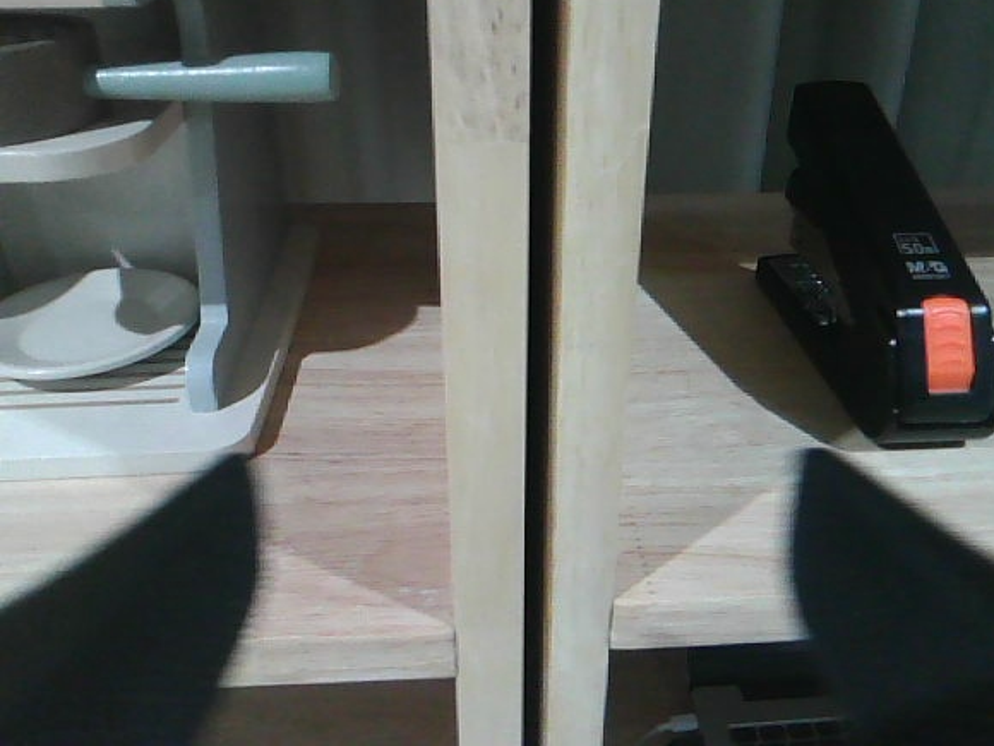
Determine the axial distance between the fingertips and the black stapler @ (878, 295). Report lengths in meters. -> around 0.165 m
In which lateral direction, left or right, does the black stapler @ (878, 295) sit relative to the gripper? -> right
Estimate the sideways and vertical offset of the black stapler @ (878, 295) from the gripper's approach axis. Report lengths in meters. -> 0.123 m to the right / 0.032 m down
